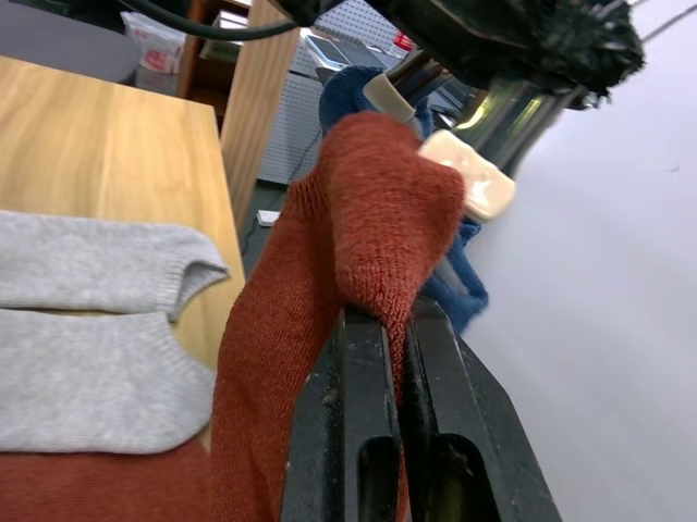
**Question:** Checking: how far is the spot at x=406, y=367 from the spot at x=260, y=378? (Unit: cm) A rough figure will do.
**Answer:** It's about 5 centimetres.

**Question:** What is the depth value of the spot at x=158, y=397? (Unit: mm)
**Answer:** Depth: 214 millimetres.

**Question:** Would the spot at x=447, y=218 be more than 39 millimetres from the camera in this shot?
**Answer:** Yes

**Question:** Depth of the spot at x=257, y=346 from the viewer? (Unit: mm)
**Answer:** Estimated at 112 millimetres.

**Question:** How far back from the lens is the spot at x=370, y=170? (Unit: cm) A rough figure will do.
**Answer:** Around 9 centimetres.

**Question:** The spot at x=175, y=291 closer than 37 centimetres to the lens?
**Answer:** Yes

